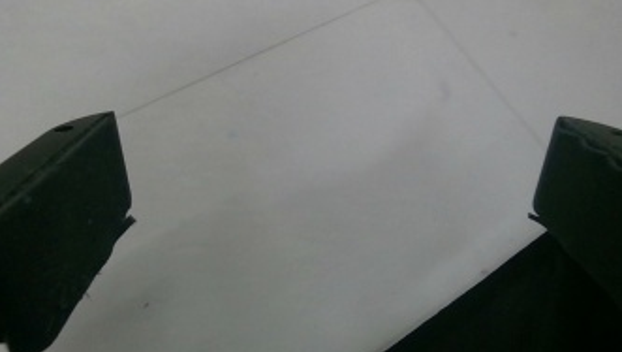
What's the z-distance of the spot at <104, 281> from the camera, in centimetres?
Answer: 11.6 cm.
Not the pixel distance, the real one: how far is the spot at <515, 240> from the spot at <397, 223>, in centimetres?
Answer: 4.1 cm.
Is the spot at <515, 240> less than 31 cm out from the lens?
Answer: Yep.
